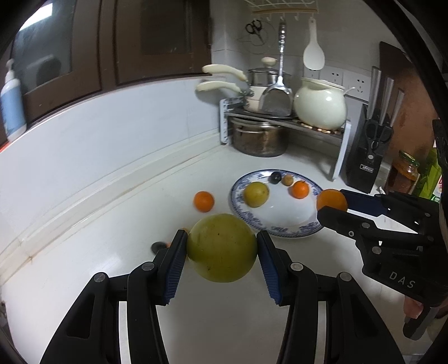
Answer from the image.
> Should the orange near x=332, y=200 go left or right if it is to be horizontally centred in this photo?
left
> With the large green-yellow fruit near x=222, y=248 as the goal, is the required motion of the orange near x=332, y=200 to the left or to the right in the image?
left
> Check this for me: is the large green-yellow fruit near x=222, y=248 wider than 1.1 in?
Yes.
